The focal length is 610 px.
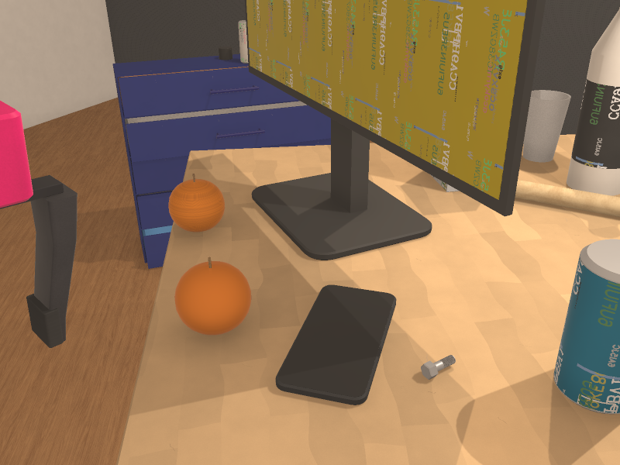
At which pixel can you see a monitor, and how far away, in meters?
[400,99], 0.596 meters

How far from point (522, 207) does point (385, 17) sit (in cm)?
34.7

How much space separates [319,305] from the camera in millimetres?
589

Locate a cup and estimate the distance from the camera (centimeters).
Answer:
(544, 124), 91.8 centimeters

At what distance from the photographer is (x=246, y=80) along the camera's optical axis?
2.037 meters

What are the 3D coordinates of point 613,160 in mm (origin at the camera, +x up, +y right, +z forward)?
(97, 405, 809)

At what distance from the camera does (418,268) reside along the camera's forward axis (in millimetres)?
666

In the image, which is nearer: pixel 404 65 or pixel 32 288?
pixel 404 65

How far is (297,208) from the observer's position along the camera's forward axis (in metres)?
0.784

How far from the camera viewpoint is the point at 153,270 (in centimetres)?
217.3

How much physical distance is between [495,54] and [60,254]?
1.122ft

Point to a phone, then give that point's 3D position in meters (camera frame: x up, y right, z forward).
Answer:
[339,346], at (-0.100, 0.026, 0.533)

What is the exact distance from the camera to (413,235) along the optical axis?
0.721 meters

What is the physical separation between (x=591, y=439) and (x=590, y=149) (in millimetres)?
485

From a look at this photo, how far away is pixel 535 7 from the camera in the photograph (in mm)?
420

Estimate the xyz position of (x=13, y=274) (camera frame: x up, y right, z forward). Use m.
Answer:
(-0.150, -1.055, 2.156)

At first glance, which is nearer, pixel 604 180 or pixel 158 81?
pixel 604 180

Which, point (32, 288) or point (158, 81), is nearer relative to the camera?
point (158, 81)

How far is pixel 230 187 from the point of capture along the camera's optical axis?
0.874 meters

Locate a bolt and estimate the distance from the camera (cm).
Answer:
[436, 366], 50.5 cm

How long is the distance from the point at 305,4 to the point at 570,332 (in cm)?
49.6
